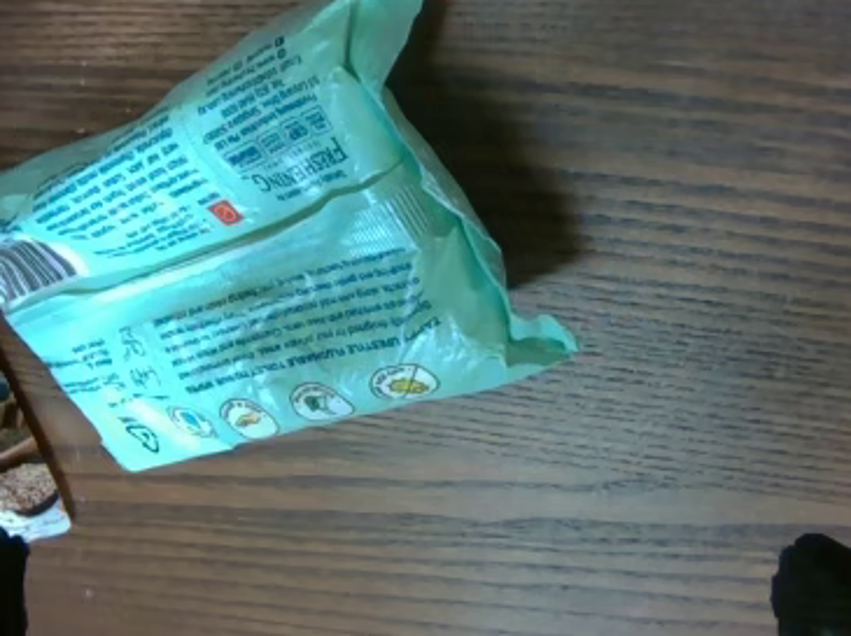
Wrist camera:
Is it true that the barcode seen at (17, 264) is anywhere but the left half of the image?
no
Which gripper side, right or left, should face the barcode for a sideways push, as the camera sees it?
left
Swinging the camera left or right would put the pale green packet seen at (234, 259) closer to the centre of view. Which is it?
left
